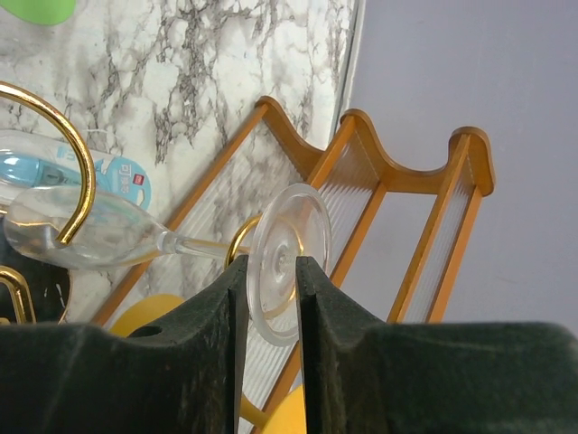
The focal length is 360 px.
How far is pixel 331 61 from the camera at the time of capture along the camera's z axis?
671 mm

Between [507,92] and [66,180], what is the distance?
23.88 inches

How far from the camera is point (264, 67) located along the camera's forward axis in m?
0.547

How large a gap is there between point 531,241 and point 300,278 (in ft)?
1.624

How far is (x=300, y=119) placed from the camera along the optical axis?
2.037 ft

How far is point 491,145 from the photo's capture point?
1.771ft

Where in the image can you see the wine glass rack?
(87,166)

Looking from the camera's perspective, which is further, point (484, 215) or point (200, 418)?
point (484, 215)

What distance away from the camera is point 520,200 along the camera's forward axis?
0.503m

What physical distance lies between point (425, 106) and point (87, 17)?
0.516 metres

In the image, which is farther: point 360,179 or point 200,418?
point 360,179

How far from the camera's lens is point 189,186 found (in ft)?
1.547

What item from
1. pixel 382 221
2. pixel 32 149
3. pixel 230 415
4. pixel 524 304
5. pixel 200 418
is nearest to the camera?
pixel 200 418

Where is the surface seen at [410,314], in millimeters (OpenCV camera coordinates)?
(123, 98, 363)

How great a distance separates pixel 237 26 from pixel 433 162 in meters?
0.373

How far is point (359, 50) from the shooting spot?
28.79 inches

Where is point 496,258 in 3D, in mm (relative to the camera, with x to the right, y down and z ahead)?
(298, 57, 510)

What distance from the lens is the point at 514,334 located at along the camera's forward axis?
0.111ft
